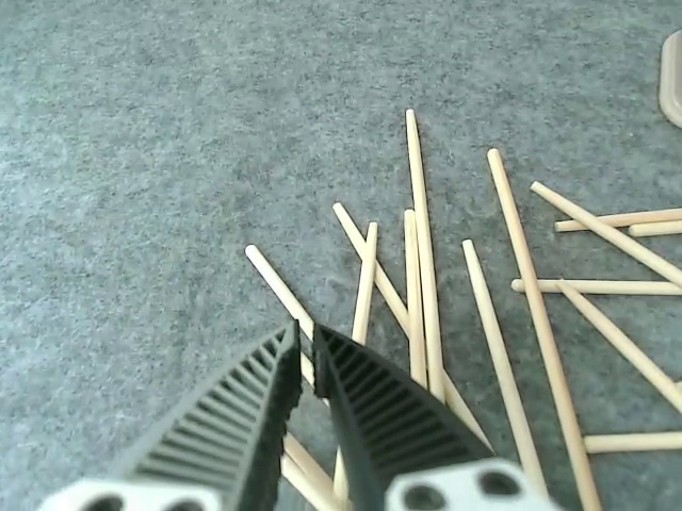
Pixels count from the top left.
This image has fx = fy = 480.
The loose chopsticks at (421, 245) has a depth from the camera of 21.4 centimetres.
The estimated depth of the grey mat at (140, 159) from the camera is 25.3 centimetres.
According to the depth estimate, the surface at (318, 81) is 27.0 centimetres from the camera.
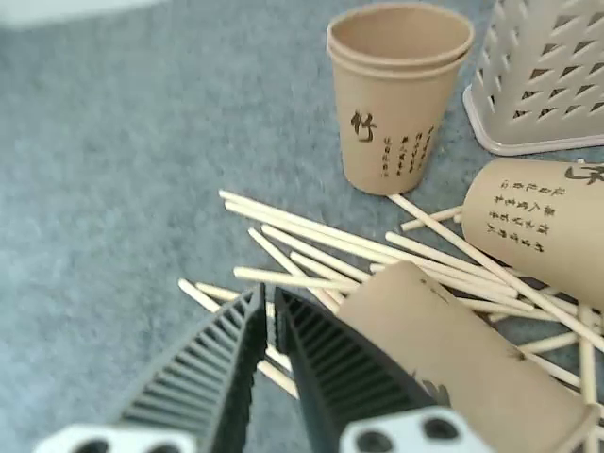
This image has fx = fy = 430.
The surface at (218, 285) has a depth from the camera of 26.4 centimetres.
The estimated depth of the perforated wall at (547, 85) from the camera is 24.4 centimetres.
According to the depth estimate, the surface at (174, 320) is 25.6 centimetres from the camera.
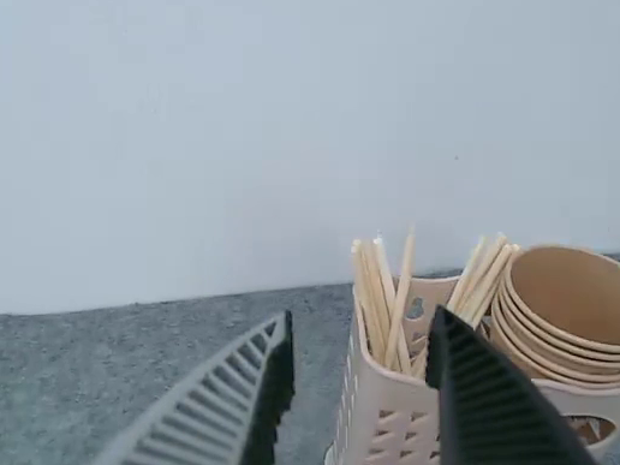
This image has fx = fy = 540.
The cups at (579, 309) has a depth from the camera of 29.7 centimetres.
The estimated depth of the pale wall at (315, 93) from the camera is 43.1 centimetres.
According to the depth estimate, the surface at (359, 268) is 28.1 centimetres from the camera.
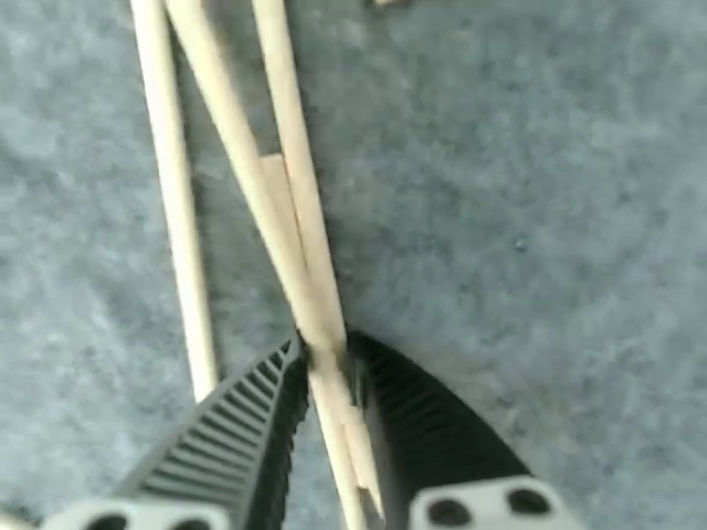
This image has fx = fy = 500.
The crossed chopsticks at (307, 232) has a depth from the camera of 11.0 centimetres.
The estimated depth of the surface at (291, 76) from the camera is 9.9 centimetres.
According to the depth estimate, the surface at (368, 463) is 13.0 centimetres from the camera.
